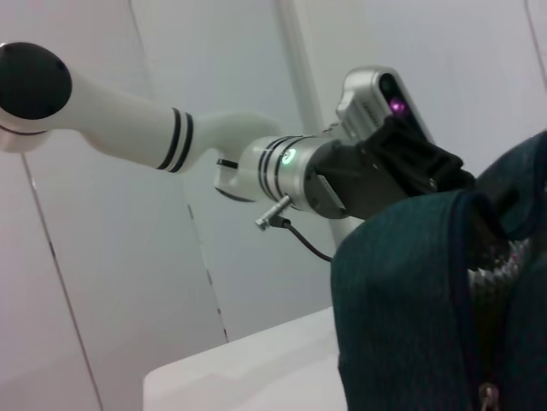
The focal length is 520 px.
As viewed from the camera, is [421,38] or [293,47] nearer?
[421,38]

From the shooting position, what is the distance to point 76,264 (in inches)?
55.21

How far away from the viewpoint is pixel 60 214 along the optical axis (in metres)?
1.398

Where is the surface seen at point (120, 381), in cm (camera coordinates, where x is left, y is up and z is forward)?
(43.2, -47.3, 142.2)

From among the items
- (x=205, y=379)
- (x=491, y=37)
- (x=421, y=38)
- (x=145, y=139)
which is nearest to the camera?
(x=145, y=139)

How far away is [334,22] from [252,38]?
338 mm

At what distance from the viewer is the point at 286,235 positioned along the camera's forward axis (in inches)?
56.91

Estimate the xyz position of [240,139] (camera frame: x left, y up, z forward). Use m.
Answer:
(0.037, 0.064, 0.487)

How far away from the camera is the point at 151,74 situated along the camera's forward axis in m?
1.411

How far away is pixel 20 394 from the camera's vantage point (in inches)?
54.11

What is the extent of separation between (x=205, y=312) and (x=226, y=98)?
597mm

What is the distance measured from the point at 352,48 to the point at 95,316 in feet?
3.145

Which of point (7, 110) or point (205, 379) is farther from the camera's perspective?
point (205, 379)

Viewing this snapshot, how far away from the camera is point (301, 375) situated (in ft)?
1.789

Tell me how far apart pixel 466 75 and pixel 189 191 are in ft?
2.803

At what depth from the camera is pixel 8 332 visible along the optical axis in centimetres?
137.0

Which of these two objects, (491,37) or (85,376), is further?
(85,376)

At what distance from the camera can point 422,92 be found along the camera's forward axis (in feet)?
2.963

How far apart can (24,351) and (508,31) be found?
1.339 meters

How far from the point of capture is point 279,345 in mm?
659

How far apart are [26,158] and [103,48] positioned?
14.16 inches

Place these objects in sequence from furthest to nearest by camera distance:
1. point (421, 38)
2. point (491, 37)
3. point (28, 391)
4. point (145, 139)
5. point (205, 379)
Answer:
1. point (28, 391)
2. point (421, 38)
3. point (491, 37)
4. point (205, 379)
5. point (145, 139)

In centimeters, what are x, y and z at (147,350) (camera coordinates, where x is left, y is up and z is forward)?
(36.4, -39.4, 143.5)
